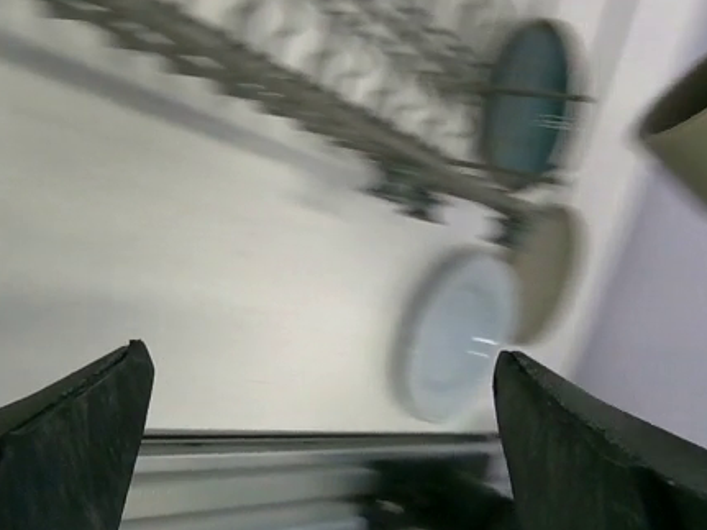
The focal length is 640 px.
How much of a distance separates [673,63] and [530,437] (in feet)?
2.505

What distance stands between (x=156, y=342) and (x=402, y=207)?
20.3 centimetres

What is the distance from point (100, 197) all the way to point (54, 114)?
4.3 cm

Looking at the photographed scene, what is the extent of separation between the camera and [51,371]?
30.9 centimetres

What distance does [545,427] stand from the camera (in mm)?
112

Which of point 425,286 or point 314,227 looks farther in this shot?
point 425,286

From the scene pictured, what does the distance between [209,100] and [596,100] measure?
17.44 inches

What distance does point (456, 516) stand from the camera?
55.0 centimetres

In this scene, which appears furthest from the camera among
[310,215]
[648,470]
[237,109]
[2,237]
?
[310,215]

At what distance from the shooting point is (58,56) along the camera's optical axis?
273 millimetres

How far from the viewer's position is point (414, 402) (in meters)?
0.538

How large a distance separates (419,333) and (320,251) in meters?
0.143

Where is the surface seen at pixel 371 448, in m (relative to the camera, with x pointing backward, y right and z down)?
(-0.521, 0.015, 0.150)

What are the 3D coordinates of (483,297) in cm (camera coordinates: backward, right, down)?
(-55.9, 11.2, 2.9)

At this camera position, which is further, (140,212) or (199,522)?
(199,522)

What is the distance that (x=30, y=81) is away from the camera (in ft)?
0.878

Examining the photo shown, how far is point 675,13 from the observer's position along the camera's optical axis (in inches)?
28.19

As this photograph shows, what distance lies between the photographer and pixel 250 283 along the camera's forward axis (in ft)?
1.259

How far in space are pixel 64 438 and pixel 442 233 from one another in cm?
42.6

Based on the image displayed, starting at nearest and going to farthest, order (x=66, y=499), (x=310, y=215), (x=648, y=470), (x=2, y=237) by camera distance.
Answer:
1. (x=648, y=470)
2. (x=66, y=499)
3. (x=2, y=237)
4. (x=310, y=215)

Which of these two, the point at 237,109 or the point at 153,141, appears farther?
the point at 237,109

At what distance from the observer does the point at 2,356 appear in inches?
11.40

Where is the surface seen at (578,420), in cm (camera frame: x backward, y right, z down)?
(-9.8, 3.5, 2.4)
